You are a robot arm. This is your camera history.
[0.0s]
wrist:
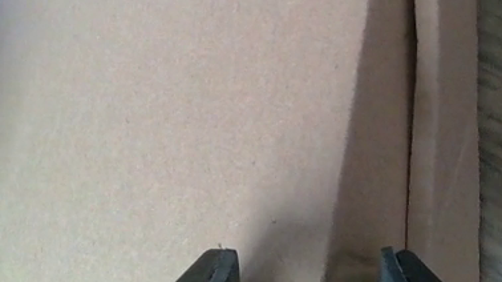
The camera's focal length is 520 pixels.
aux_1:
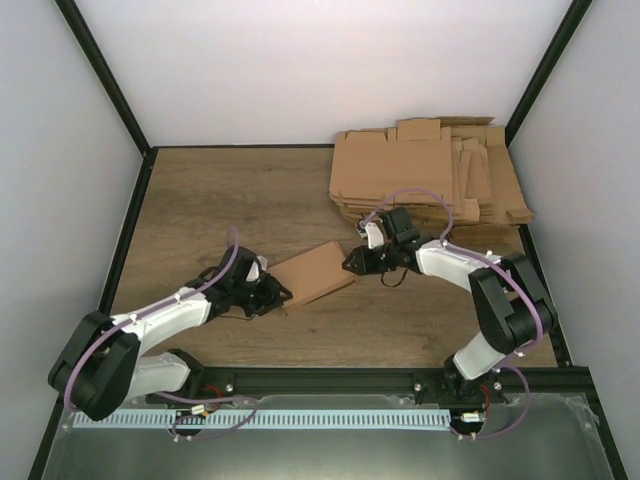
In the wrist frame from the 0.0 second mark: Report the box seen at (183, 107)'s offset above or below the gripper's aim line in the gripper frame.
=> up 1.5cm
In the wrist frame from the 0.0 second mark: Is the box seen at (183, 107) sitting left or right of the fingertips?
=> left
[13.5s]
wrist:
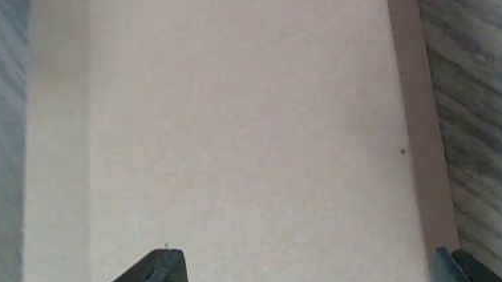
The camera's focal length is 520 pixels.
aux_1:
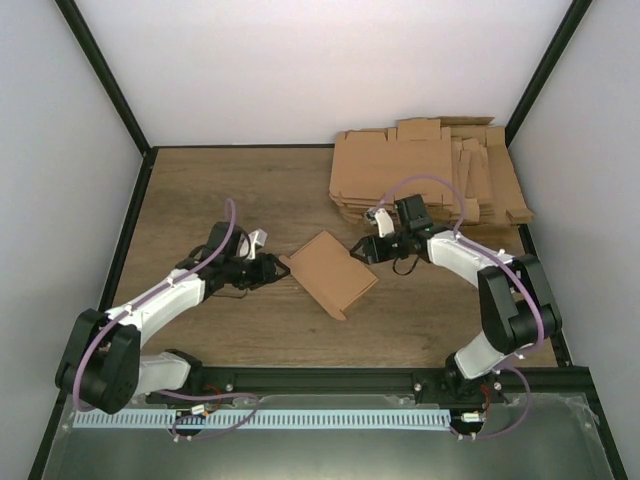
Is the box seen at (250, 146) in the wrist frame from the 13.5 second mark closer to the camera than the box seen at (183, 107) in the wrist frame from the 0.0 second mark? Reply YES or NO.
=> NO
